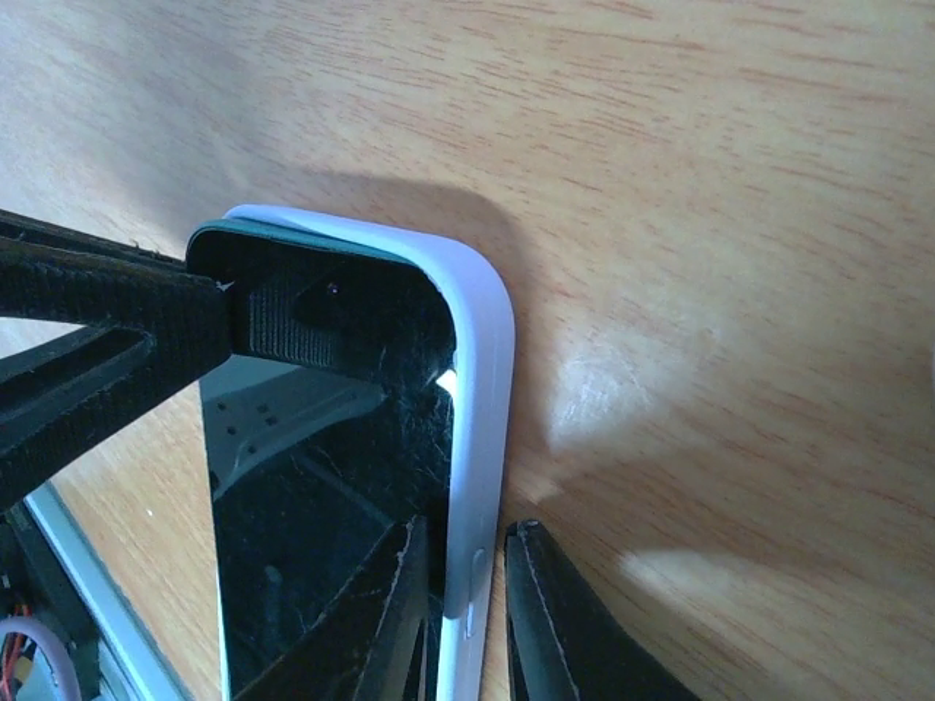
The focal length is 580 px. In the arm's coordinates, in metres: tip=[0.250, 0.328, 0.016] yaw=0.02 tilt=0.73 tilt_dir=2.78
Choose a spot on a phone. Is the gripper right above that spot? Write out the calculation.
Phone: pixel (358, 422)
Going straight down, the gripper lands at: (467, 549)
Offset right in the picture ≈ -0.022 m
Offset up in the picture ≈ 0.019 m
Picture right, in the arm's axes = (cos(yaw), sin(yaw)) = (cos(0.02), sin(0.02)) = (1.000, 0.020)
Picture up, in the arm's axes = (-sin(yaw), cos(yaw)) = (-0.020, 1.000)
Move = offset right × picture right + offset up × picture up = -0.022 × (1.000, 0.020) + 0.019 × (-0.020, 1.000) = (-0.022, 0.019) m
Goal = tip + move = (0.250, 0.328) + (-0.022, 0.019) = (0.228, 0.347) m
Length of the move = √((-0.022)² + 0.019²) = 0.029 m
Lined up (within 0.02 m)? 0.029 ≥ 0.02, so no
